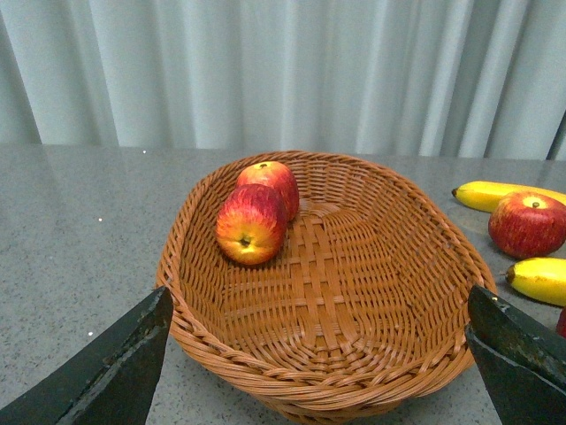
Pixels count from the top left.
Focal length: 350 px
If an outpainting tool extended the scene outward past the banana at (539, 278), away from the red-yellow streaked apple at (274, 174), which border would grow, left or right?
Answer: Right.
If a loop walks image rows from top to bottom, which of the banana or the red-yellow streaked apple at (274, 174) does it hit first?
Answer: The red-yellow streaked apple.
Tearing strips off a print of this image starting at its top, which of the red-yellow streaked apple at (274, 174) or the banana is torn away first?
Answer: The red-yellow streaked apple.
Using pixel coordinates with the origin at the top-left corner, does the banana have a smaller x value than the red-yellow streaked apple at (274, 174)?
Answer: No.
